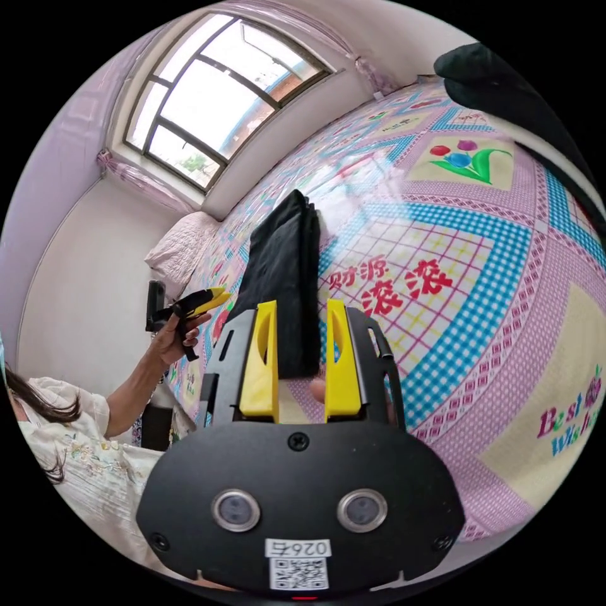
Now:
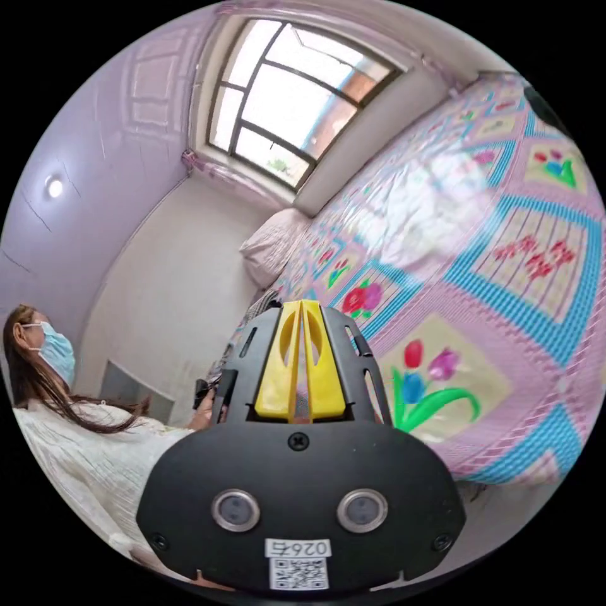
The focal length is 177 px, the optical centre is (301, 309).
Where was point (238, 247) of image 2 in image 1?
[144, 256]
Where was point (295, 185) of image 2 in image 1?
[205, 186]
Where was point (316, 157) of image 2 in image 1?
[227, 158]
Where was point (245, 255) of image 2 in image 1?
[151, 265]
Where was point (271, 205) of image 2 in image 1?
[178, 208]
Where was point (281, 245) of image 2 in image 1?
[187, 252]
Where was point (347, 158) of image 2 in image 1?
[258, 159]
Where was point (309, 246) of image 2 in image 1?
[212, 253]
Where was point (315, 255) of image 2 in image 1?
[210, 265]
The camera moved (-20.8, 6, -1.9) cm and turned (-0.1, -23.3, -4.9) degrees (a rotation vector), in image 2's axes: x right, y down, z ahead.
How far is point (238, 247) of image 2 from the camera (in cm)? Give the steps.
Same point in image 1: (144, 256)
Lens distortion: too large to triangulate
Depth by eye ≈ 225.0 cm
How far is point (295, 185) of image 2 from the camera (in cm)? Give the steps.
Same point in image 1: (205, 186)
Lens distortion: too large to triangulate
Depth by eye ≈ 208.7 cm
